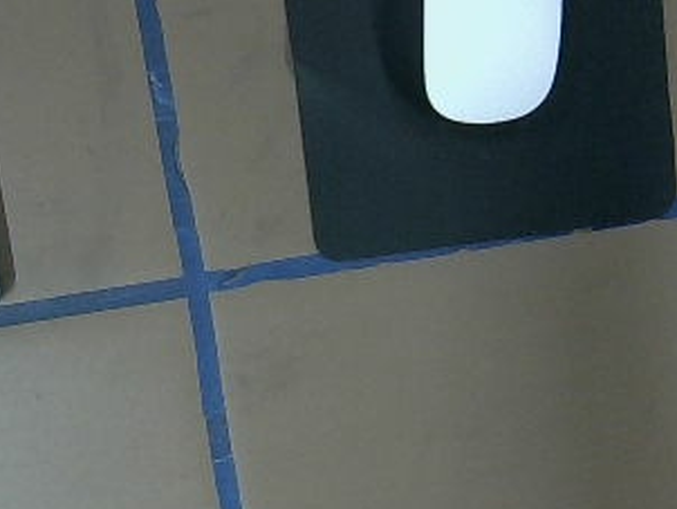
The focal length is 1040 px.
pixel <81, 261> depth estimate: 18 inches
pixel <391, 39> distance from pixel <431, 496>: 8 inches
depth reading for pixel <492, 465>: 20 inches
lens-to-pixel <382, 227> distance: 19 inches
